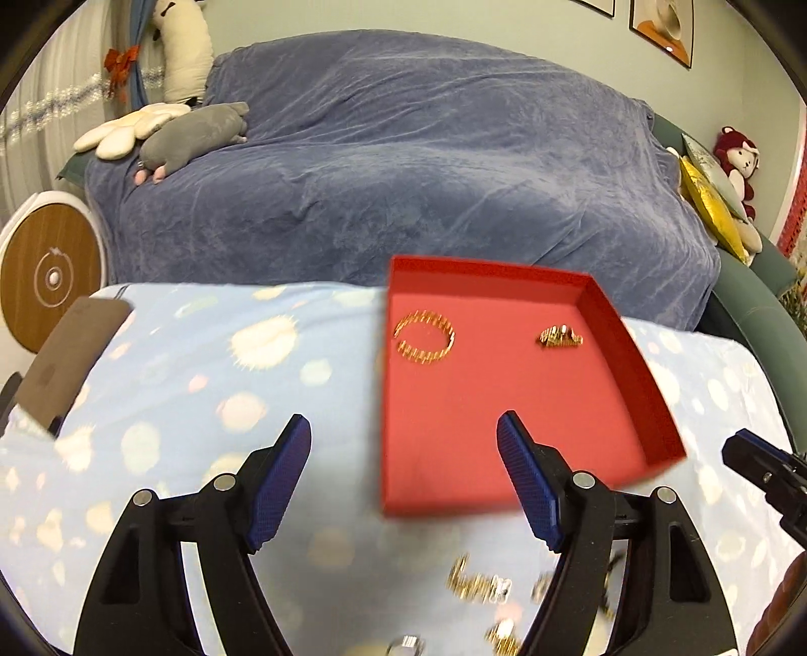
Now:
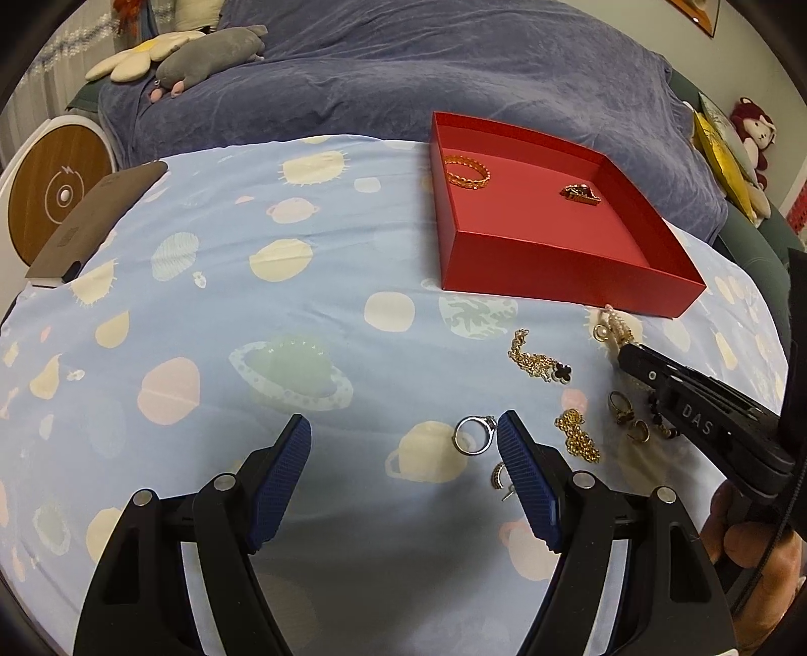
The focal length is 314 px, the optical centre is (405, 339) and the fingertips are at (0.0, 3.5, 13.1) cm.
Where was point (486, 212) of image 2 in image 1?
[445, 400]
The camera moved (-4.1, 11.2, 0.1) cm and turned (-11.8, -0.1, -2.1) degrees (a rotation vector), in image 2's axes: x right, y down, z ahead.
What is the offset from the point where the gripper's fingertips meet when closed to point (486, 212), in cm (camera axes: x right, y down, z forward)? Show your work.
Match in image 1: (445, 400)
Lens distortion: too large to triangulate
Depth by eye ≈ 25.7 cm
Right of the camera ≈ 7.3 cm
Down from the camera ≈ -11.4 cm
Offset = (right, down, depth) − fingertips = (7.3, -11.4, 25.7) − (0.0, 3.5, 13.1) = (7.3, -14.9, 12.6) cm
Between the fingers? no
